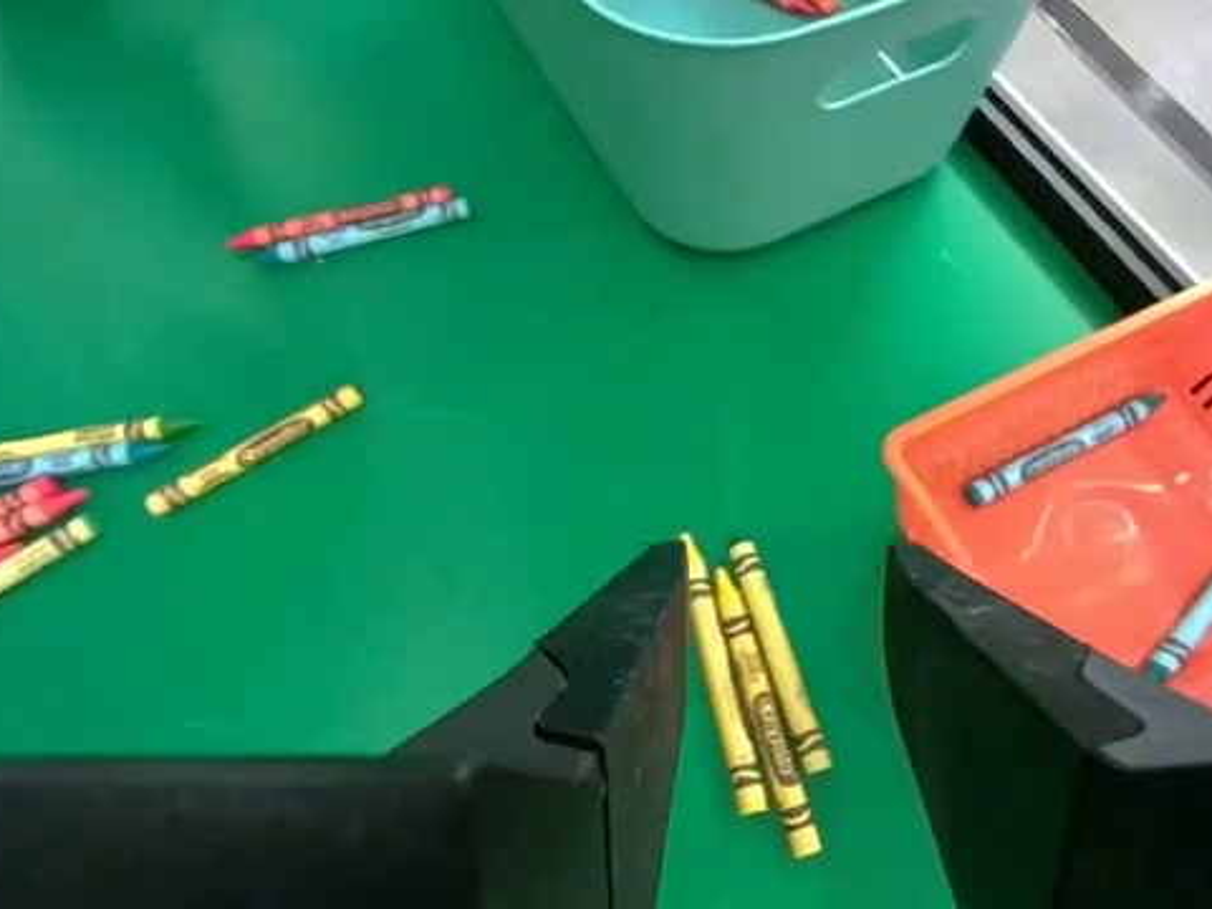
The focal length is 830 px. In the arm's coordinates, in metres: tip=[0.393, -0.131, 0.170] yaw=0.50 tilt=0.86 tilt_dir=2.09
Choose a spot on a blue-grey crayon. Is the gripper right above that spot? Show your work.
Blue-grey crayon: at (1087, 438)
Going straight down, the gripper lands at: (766, 762)
Offset right in the picture ≈ 0.119 m
Offset up in the picture ≈ 0.111 m
Picture right, in the arm's axes = (cos(yaw), sin(yaw)) = (cos(0.50), sin(0.50)) = (0.878, 0.479)
Picture up, in the arm's axes = (-sin(yaw), cos(yaw)) = (-0.479, 0.878)
Move = offset right · picture right + offset up · picture up = 0.119 · (0.878, 0.479) + 0.111 · (-0.479, 0.878) = (0.051, 0.154) m
Target = tip + move = (0.393, -0.131) + (0.051, 0.154) = (0.444, 0.023) m
Length of the move = √(0.051² + 0.154²) = 0.162 m
Lined up (within 0.02 m)? 0.162 ≥ 0.02, so no
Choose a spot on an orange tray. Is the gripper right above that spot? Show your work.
Orange tray: at (1102, 544)
Going straight down, the gripper lands at: (766, 762)
Offset right in the picture ≈ 0.119 m
Offset up in the picture ≈ 0.073 m
Picture right, in the arm's axes = (cos(yaw), sin(yaw)) = (cos(0.50), sin(0.50)) = (0.878, 0.479)
Picture up, in the arm's axes = (-sin(yaw), cos(yaw)) = (-0.479, 0.878)
Move = offset right · picture right + offset up · picture up = 0.119 · (0.878, 0.479) + 0.073 · (-0.479, 0.878) = (0.070, 0.121) m
Target = tip + move = (0.393, -0.131) + (0.070, 0.121) = (0.463, -0.010) m
Length of the move = √(0.070² + 0.121²) = 0.140 m
Lined up (within 0.02 m)? 0.140 ≥ 0.02, so no
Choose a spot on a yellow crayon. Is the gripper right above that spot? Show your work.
Yellow crayon: at (339, 405)
Going straight down, the gripper lands at: (766, 762)
Offset right in the picture ≈ -0.156 m
Offset up in the picture ≈ 0.122 m
Picture right, in the arm's axes = (cos(yaw), sin(yaw)) = (cos(0.50), sin(0.50)) = (0.878, 0.479)
Picture up, in the arm's axes = (-sin(yaw), cos(yaw)) = (-0.479, 0.878)
Move = offset right · picture right + offset up · picture up = -0.156 · (0.878, 0.479) + 0.122 · (-0.479, 0.878) = (-0.195, 0.032) m
Target = tip + move = (0.393, -0.131) + (-0.195, 0.032) = (0.198, -0.099) m
Length of the move = √((-0.195)² + 0.032²) = 0.198 m
Lined up (within 0.02 m)? 0.198 ≥ 0.02, so no
